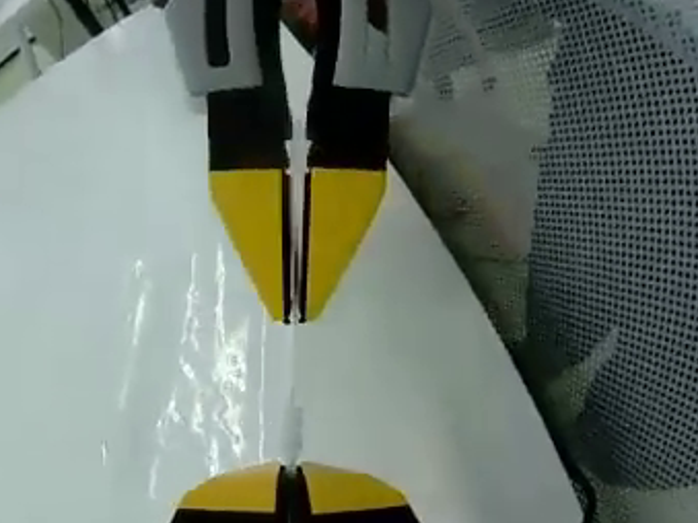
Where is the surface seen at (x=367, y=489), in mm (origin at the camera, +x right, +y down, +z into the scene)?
(6, 54, 95)

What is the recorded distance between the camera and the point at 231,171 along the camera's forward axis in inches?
4.96

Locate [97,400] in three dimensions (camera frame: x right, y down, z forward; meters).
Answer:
(-0.172, 0.098, 0.256)

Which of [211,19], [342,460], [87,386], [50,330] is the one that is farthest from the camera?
[50,330]

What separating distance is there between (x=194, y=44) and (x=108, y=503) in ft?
0.874

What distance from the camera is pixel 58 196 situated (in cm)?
38.6

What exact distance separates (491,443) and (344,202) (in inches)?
5.85

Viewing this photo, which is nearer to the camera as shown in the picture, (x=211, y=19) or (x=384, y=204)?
(x=211, y=19)

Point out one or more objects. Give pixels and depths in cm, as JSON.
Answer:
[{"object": "white bench", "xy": [27, 384], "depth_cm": 27.5}]

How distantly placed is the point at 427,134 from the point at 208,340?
0.199 meters

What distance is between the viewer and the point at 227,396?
0.790 ft

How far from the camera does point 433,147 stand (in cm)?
28.8

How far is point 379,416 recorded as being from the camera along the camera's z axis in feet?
0.717

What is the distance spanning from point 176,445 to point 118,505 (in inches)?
2.38

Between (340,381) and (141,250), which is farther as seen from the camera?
(141,250)

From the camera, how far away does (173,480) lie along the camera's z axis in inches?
8.62

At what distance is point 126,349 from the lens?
272 mm

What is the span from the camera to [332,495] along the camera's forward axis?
93 mm
